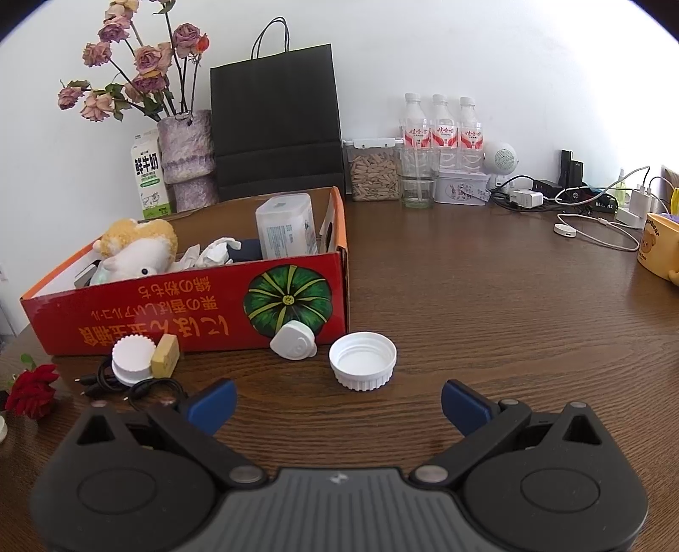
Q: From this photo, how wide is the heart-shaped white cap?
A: 3.0cm
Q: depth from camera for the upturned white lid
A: 19.0cm
